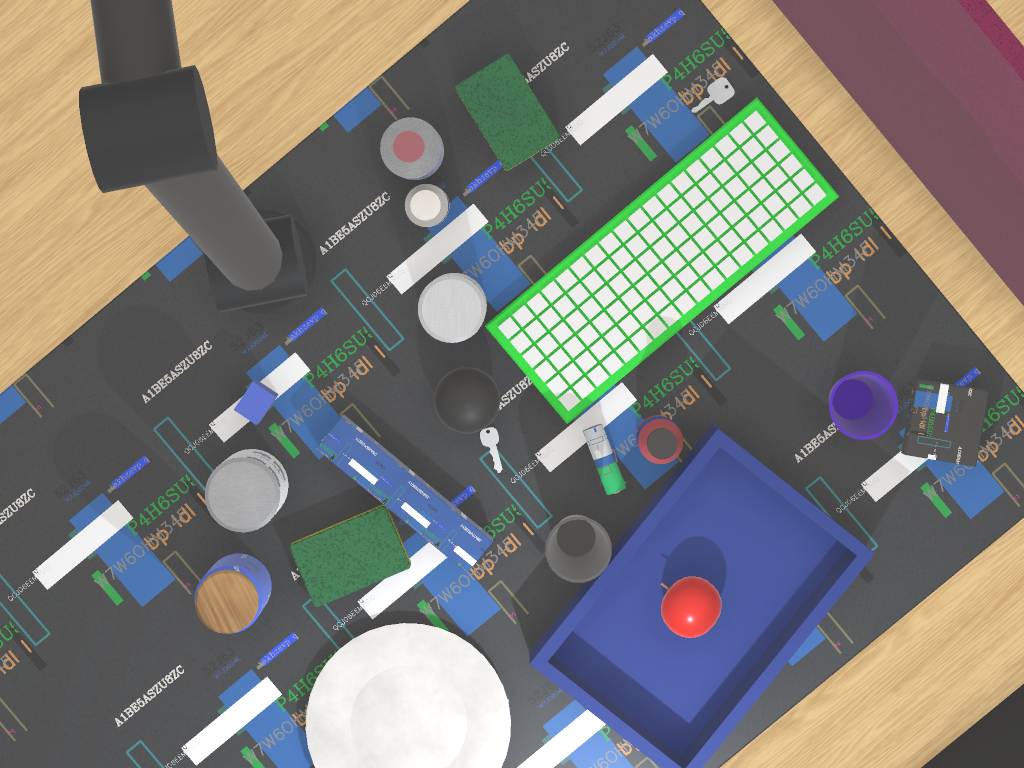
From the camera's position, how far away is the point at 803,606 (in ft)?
9.435

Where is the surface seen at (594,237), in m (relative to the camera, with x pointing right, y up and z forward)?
(0.083, 0.148, 2.856)

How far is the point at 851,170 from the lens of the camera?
364.1 cm

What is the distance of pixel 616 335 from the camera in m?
2.859

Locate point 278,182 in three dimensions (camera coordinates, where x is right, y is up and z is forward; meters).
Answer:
(-0.236, 0.204, 2.867)

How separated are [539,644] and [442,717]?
0.130 m

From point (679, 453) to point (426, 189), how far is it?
0.363m

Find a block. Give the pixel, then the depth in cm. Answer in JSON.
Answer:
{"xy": [256, 402], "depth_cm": 283.9}

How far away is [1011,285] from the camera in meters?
3.609

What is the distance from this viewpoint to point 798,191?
2.850 meters

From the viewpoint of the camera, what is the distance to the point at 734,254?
2.854 metres

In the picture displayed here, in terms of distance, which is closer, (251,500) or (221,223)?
(221,223)

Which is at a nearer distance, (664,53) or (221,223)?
(221,223)

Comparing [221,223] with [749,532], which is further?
[749,532]

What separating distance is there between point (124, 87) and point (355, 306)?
811 mm

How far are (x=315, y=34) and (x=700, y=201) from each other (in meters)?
0.935

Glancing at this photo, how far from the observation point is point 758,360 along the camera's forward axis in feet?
9.439

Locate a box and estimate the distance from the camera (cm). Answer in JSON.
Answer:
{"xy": [945, 422], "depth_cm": 285.1}

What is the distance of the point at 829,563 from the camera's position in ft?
9.468
